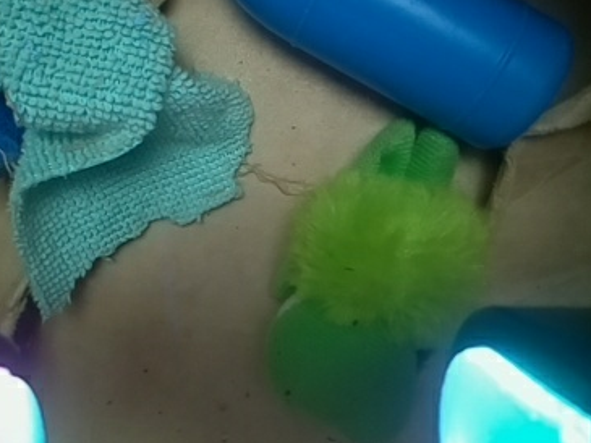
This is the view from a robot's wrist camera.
[request] Along the viewing direction, how far away is the surface at (543,120)? In centimeters, please.
[reply] 12.2 centimeters from the camera.
[request] Depth of the green animal at (371,298) from the viewer? In centimeters, please.
[reply] 11.8 centimeters or so.
[request] What's the z-distance of the teal terry cloth at (68,89) from the camera? In centimeters, please.
[reply] Depth: 10.0 centimeters.
[request] Compare the depth of the surface at (527,167) and the surface at (413,324); which is closer to the camera?
[reply] The surface at (413,324) is nearer.
[request] Camera distance of the surface at (416,359)? In centimeters, please.
[reply] It's about 12.6 centimeters away.
[request] Estimate the camera's range to the surface at (180,387). In centimeters, please.
[reply] It's about 14.8 centimeters away.
[request] Say the depth of the surface at (491,78). In centimeters, please.
[reply] I'd say 11.4 centimeters.
[request] What's the depth of the surface at (33,227) in this frame? In centimeters, please.
[reply] I'd estimate 11.8 centimeters.
